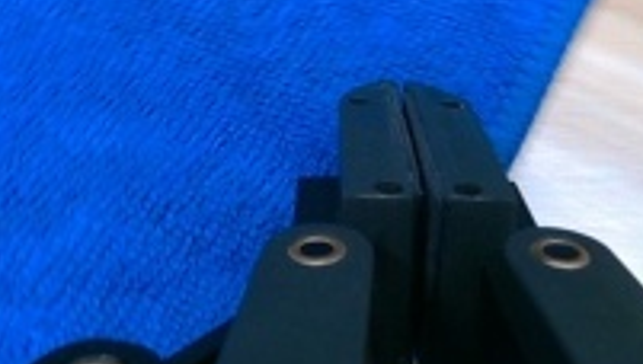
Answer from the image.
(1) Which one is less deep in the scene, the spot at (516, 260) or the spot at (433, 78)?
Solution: spot at (516, 260)
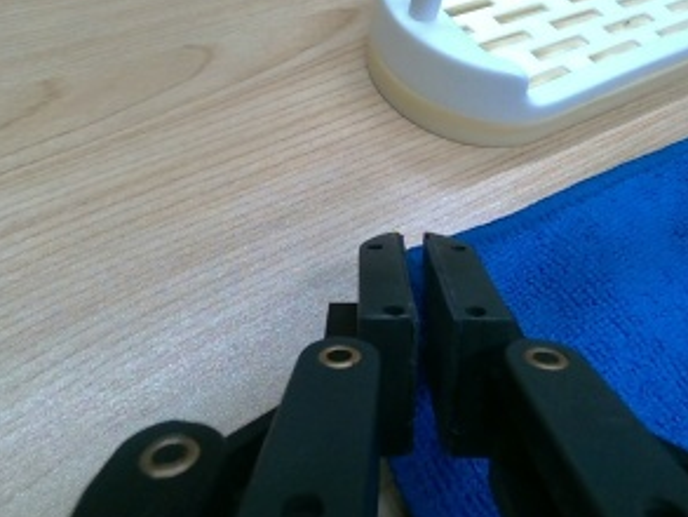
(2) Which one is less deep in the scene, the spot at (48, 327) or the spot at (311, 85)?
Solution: spot at (48, 327)
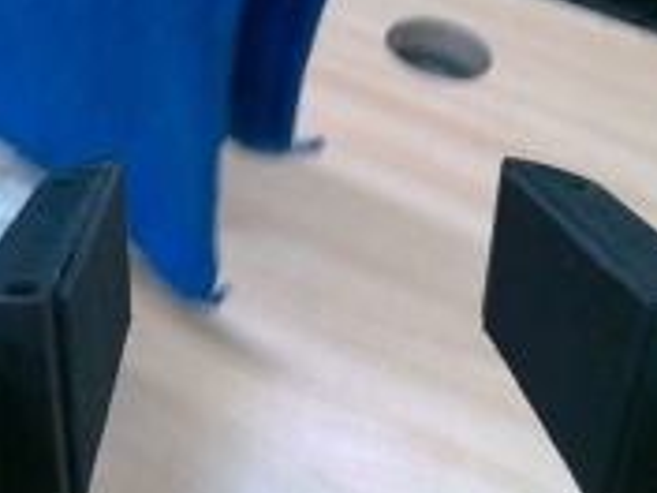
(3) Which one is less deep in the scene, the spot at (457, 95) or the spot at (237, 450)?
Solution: spot at (237, 450)
